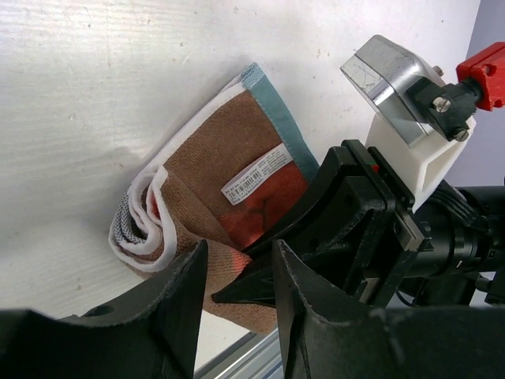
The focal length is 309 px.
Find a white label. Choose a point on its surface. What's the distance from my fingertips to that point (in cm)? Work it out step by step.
Where the fingertips would meet: pixel (240, 243), depth ≈ 14.8 cm
White label: pixel (257, 174), depth ≈ 22.8 cm
Forward = object depth - fingertip depth = 22.8 - 14.8 = 8.0 cm
Right of the fingertips ≈ 0.8 cm
Down from the fingertips ≈ -3.7 cm
Total distance = sqrt(forward^2 + right^2 + down^2) = sqrt(8.0^2 + 0.8^2 + (-3.7)^2) = 8.9 cm
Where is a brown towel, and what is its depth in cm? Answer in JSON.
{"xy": [229, 151], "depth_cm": 21.6}
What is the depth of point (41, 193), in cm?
15.1
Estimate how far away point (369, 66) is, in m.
0.136
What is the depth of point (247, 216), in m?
0.238
